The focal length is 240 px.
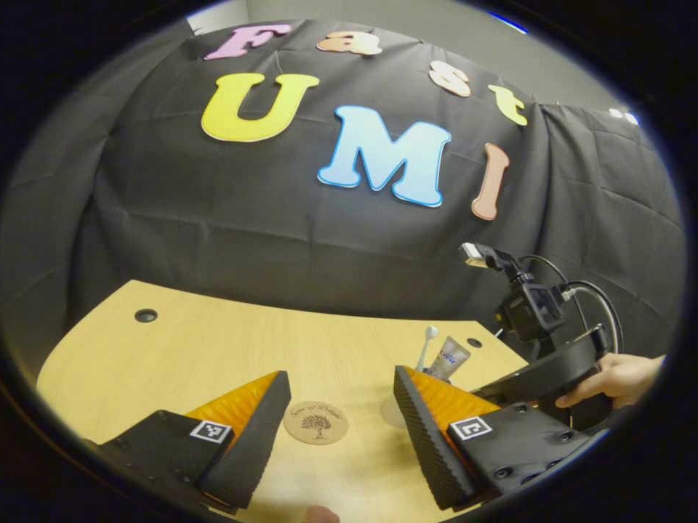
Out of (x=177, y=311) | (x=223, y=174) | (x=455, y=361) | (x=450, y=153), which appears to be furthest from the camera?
(x=450, y=153)

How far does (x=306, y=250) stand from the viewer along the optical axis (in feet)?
2.295

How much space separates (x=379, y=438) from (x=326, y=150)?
31.63 inches

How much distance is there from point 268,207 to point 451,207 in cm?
62.1

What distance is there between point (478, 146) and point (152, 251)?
4.230 ft

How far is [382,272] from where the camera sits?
78.1cm

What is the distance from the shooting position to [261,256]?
67.3 centimetres

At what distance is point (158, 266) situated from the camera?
1.955 feet

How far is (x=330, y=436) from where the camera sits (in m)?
0.262

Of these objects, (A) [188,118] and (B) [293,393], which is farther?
(A) [188,118]

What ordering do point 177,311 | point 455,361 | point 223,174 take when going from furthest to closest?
point 223,174
point 177,311
point 455,361

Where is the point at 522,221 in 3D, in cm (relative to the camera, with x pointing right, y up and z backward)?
(76.2, 20.5, -80.2)

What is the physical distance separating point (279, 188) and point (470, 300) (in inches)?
33.52

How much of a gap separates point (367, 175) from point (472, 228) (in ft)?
1.548

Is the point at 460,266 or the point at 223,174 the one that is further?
the point at 460,266

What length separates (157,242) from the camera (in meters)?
0.576

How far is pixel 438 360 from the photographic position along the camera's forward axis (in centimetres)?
31.4

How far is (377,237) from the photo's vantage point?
0.740 meters

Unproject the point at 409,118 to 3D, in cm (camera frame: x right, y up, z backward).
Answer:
(21.3, 56.6, -64.3)

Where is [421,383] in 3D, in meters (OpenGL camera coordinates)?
(0.043, -0.080, -0.113)

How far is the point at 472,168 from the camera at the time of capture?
741 millimetres

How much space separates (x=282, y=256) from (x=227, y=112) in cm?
58.5

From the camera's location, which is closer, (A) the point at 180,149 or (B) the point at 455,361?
(B) the point at 455,361
